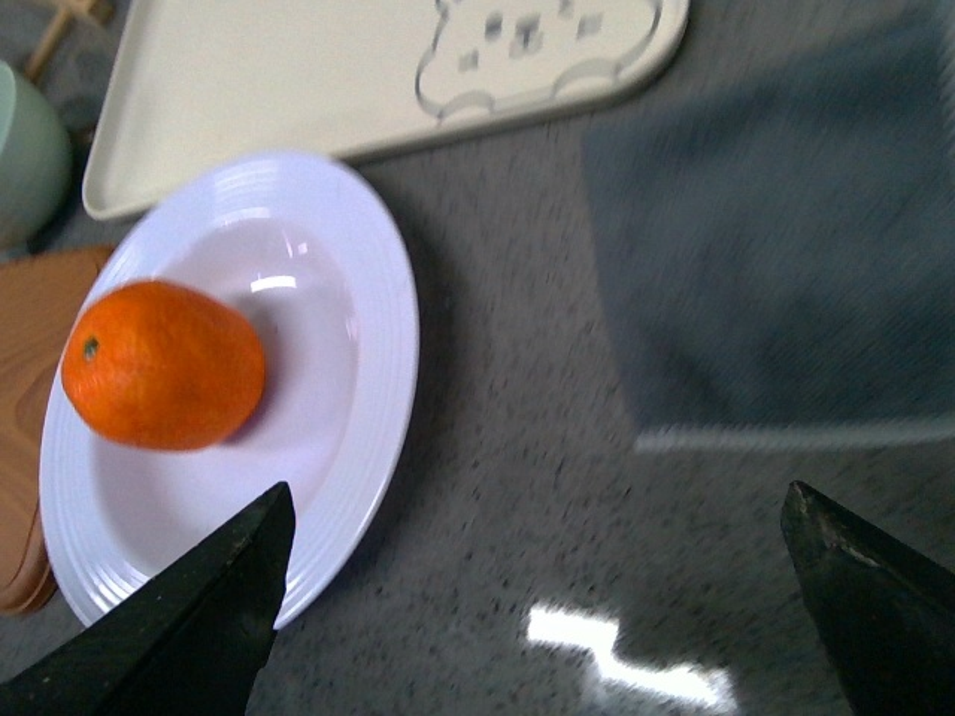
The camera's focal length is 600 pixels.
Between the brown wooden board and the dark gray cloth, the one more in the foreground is the dark gray cloth.
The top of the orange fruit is 3 in above the countertop.
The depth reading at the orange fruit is 9 in.
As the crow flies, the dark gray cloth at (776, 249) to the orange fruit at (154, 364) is 9 in.
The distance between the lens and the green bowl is 15 in.
